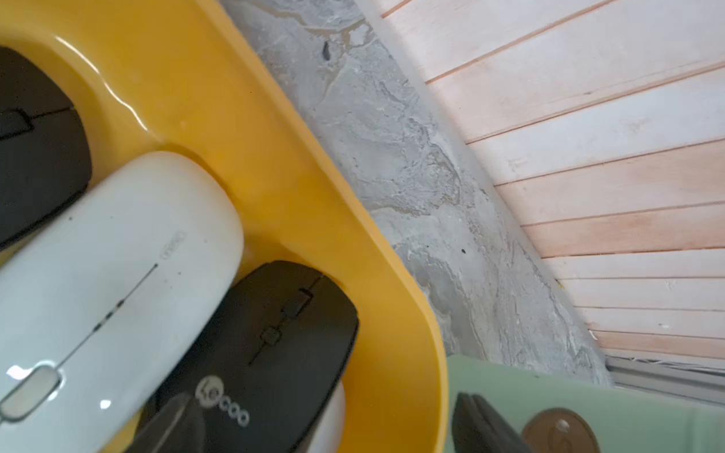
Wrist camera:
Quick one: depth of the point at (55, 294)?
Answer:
Around 100 mm.
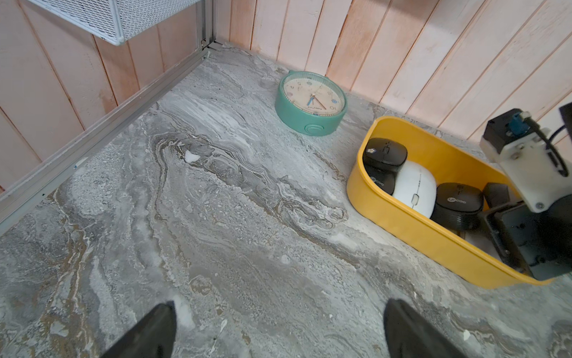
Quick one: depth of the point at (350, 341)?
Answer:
Around 241 mm.
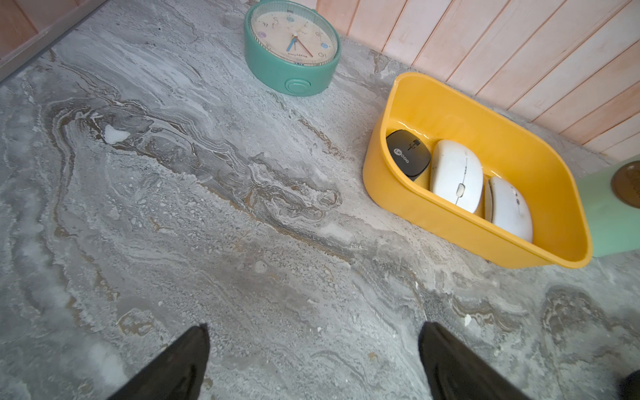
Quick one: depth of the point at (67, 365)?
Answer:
Around 141 mm.
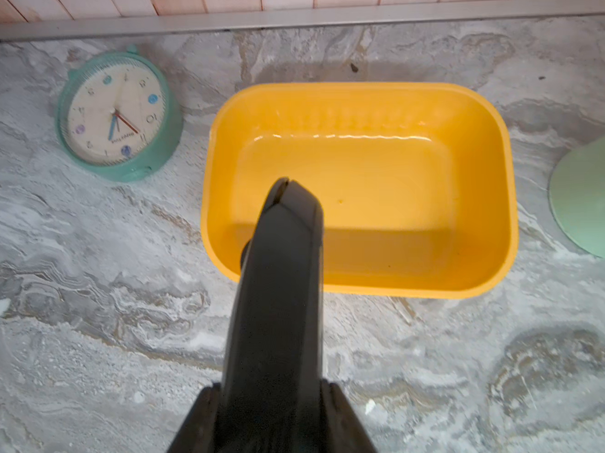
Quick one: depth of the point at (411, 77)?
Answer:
Around 336 mm.
